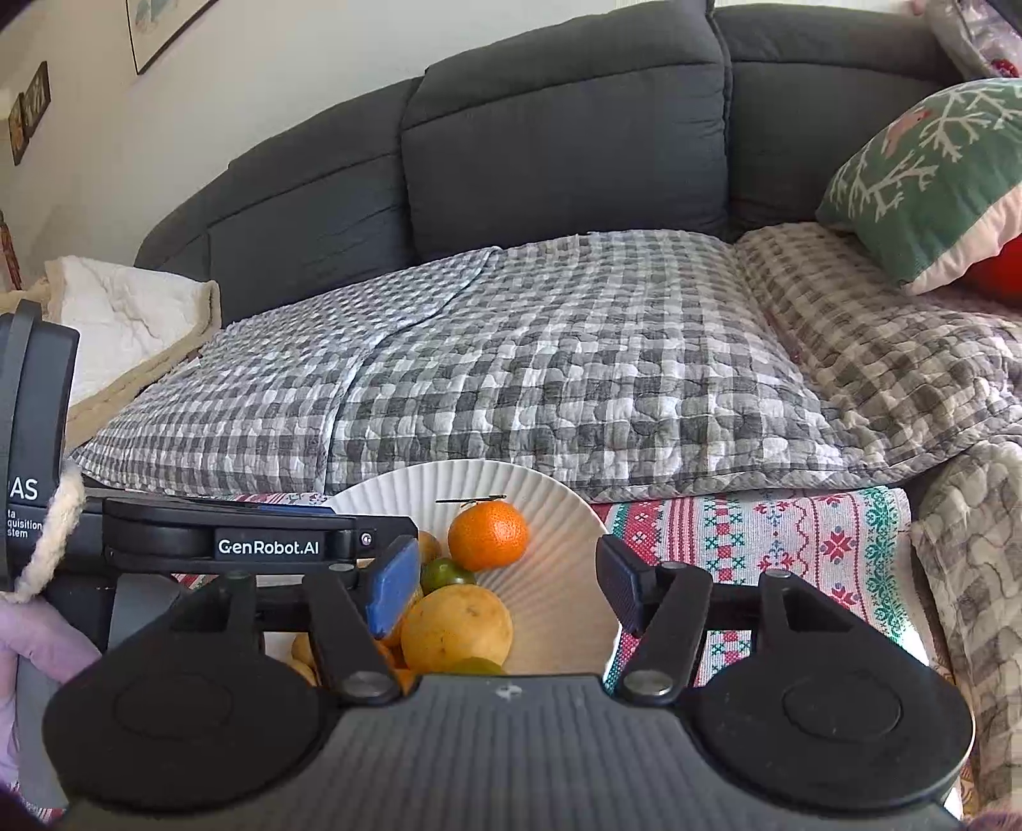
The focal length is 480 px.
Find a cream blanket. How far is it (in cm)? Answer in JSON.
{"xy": [140, 321], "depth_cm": 97.7}
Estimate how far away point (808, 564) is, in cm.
18.4
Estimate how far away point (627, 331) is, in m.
0.338
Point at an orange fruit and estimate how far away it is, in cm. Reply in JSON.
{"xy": [487, 535], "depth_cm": 21.7}
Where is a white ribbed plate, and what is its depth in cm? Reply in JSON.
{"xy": [566, 627], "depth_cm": 18.2}
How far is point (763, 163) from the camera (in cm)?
53.7
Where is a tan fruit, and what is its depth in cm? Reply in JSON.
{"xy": [455, 624], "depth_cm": 17.8}
